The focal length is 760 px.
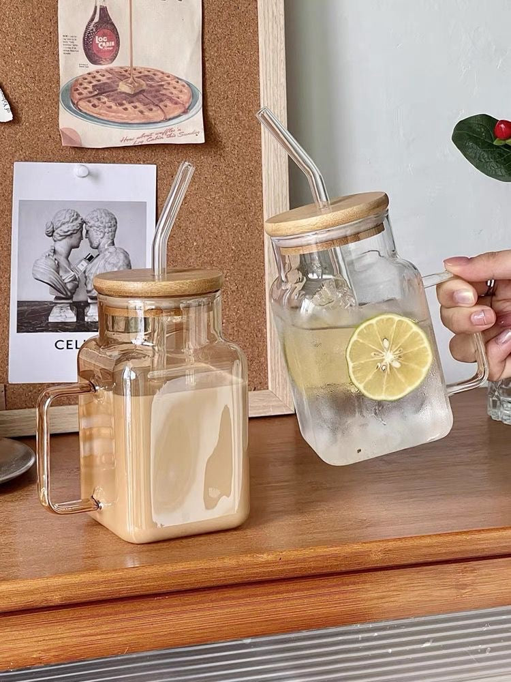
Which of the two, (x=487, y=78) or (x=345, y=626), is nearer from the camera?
(x=345, y=626)

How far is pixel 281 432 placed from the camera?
2.72 feet

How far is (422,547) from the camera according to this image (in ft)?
1.72

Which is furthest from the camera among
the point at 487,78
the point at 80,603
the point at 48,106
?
the point at 487,78

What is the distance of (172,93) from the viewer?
84 cm

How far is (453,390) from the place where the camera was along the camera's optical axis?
60 cm

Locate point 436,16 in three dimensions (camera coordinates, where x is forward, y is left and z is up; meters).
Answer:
(0.95, -0.23, 0.41)

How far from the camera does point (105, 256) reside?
0.84 metres

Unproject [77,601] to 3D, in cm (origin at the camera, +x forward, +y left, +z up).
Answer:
(47, 11, -16)

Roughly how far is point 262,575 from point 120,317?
203mm

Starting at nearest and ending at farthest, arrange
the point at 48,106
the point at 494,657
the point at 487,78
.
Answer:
the point at 494,657
the point at 48,106
the point at 487,78

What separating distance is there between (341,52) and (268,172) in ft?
0.64

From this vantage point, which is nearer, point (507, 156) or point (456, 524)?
point (456, 524)

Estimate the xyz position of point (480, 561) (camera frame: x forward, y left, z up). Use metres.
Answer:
(0.54, -0.16, -0.16)

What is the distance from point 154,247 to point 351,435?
0.20 m

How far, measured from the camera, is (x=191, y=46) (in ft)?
2.77

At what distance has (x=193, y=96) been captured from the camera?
845mm

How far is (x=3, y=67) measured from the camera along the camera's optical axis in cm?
80

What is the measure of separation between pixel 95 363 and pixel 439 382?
26cm

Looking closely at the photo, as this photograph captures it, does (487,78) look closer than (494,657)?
No

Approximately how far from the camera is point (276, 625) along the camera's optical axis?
516 millimetres

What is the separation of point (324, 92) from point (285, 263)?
16.7 inches

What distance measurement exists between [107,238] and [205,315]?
33cm
